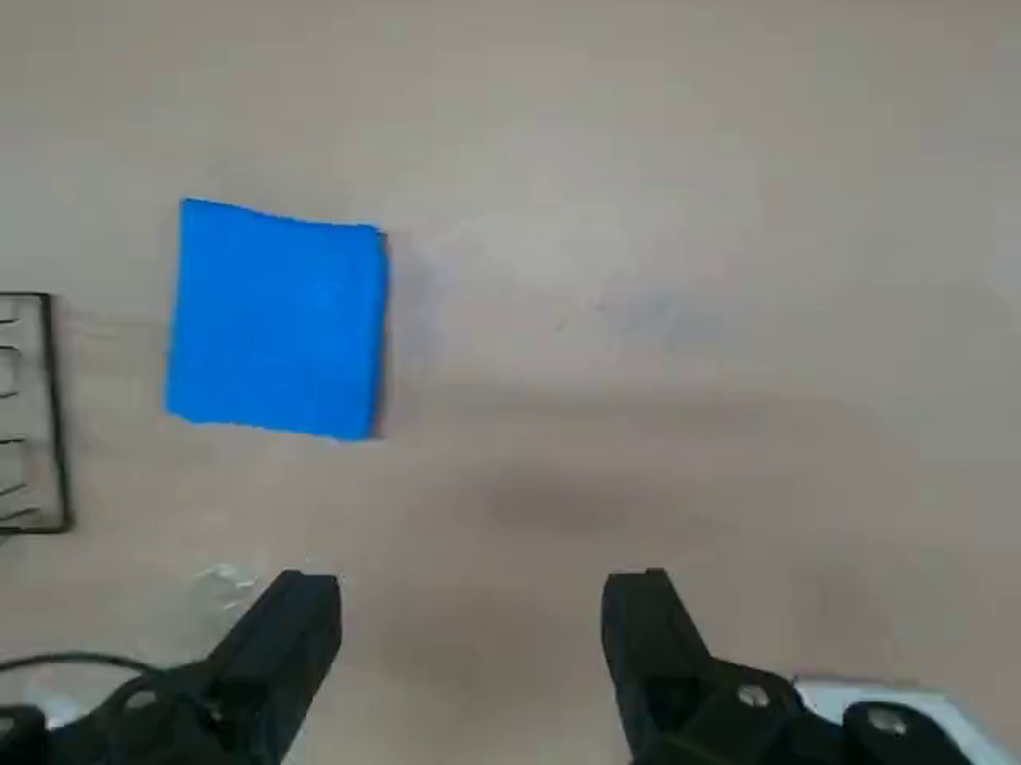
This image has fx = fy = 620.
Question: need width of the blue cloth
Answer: roughly 175mm

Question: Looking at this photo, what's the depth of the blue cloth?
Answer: Approximately 518mm.

